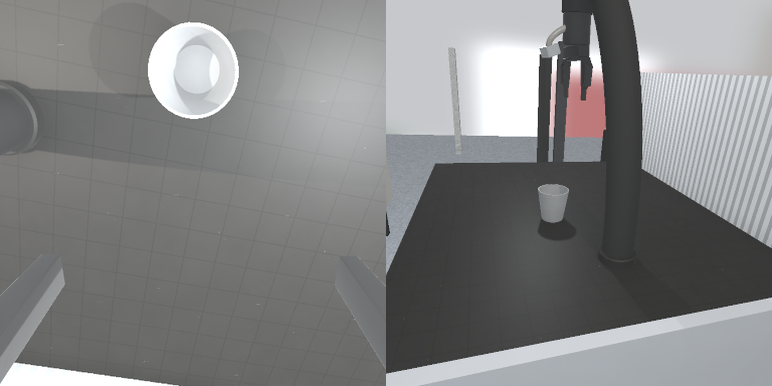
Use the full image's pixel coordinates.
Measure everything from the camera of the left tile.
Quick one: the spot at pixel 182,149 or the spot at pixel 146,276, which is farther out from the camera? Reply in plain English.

Between the spot at pixel 146,276 and the spot at pixel 182,149, the one lying at greater depth is the spot at pixel 146,276.

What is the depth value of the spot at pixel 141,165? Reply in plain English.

From the lens, the spot at pixel 141,165 is about 17.5 inches away.

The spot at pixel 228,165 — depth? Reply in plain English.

From the lens, the spot at pixel 228,165 is about 17.2 inches away.

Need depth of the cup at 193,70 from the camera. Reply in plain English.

The camera sees the cup at 193,70 at a depth of 15.4 inches.

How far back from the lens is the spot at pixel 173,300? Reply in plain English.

The spot at pixel 173,300 lies at roughly 20.7 inches from the camera.

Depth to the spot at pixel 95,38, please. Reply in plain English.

Seen from the camera, the spot at pixel 95,38 lies at a depth of 15.3 inches.

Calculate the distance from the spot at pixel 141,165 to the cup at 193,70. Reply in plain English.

The cup at 193,70 lies at a distance from the spot at pixel 141,165 of about 5.5 inches.

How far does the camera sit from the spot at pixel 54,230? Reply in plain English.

From the lens, the spot at pixel 54,230 is about 19.2 inches away.

